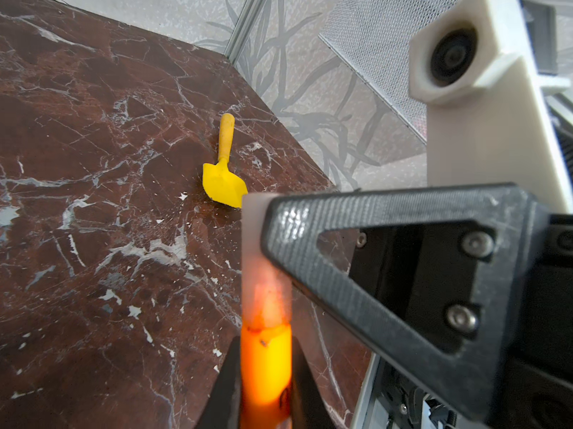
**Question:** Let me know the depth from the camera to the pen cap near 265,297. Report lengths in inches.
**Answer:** 2.6 in.

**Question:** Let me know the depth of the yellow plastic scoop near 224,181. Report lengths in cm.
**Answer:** 35.4 cm.

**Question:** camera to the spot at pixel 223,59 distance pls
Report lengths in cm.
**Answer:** 65.4 cm.

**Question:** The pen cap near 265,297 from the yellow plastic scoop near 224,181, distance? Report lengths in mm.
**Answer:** 308 mm.

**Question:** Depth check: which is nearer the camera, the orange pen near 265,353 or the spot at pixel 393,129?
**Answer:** The orange pen near 265,353.

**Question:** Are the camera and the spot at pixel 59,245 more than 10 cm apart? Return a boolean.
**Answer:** True

